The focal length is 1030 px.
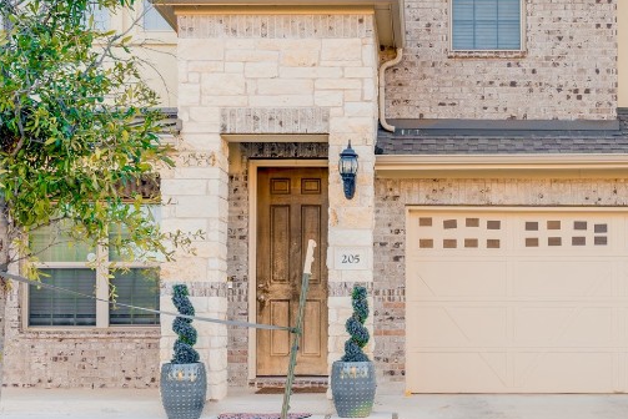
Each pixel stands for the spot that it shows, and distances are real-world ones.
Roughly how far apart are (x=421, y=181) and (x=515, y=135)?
47.1 inches

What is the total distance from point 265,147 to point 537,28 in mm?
3466

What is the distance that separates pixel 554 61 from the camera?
1166 cm

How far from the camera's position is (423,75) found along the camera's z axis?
38.9ft

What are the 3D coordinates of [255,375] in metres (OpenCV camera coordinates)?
(-0.64, 1.88, 12.17)

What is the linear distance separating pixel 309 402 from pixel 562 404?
261cm

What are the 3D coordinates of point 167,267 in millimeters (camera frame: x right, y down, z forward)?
(-1441, 565, 10719)

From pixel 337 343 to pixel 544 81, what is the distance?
12.9 ft

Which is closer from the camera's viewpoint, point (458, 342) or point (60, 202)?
point (60, 202)

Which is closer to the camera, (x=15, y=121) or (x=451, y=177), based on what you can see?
(x=15, y=121)

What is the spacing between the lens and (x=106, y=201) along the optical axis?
216 inches

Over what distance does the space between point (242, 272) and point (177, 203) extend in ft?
4.96

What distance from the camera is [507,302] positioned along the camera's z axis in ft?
37.8

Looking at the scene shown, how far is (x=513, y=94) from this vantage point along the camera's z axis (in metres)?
11.7

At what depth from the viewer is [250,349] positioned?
39.5 feet

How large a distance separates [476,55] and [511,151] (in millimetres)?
1375

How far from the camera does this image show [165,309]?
35.7 feet

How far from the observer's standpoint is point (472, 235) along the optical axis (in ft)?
37.9

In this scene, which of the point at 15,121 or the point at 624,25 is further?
the point at 624,25

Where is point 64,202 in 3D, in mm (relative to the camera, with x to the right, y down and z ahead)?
(-1231, -45, 5367)

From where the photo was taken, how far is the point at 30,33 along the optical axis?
5189 millimetres
